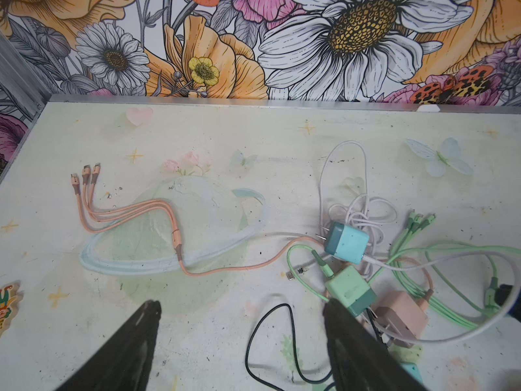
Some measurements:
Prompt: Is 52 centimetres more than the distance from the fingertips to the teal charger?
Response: Yep.

